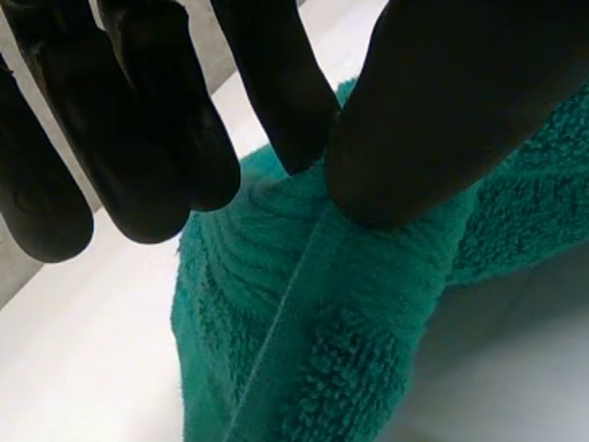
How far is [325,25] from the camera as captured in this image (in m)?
0.661

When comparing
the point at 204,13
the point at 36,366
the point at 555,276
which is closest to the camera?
the point at 555,276

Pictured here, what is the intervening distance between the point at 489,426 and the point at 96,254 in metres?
0.439

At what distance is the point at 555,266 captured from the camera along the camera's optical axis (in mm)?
233

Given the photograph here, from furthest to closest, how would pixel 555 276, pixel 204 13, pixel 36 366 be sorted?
pixel 204 13, pixel 36 366, pixel 555 276

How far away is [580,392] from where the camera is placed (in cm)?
19.1

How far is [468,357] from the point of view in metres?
0.223

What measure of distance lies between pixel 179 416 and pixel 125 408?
2.07 inches

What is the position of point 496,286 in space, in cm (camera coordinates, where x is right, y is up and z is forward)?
(7.3, -2.4, 24.1)

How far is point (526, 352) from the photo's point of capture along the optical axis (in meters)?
0.212

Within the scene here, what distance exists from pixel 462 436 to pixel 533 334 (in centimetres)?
4.2

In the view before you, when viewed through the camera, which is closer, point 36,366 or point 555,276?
point 555,276

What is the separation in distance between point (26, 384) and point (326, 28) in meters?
0.440

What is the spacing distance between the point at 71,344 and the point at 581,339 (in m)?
0.342

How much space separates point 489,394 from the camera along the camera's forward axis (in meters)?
0.207

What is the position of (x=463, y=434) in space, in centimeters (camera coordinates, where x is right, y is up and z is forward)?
(5.2, -6.7, 20.1)

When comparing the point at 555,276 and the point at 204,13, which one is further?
the point at 204,13

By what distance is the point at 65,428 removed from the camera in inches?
13.75

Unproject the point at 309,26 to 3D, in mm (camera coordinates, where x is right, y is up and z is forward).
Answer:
(14, 211, 704)

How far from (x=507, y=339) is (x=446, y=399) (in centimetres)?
2.9

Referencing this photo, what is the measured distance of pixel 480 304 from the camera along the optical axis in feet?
0.783

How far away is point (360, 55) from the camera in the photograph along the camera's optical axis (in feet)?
1.696
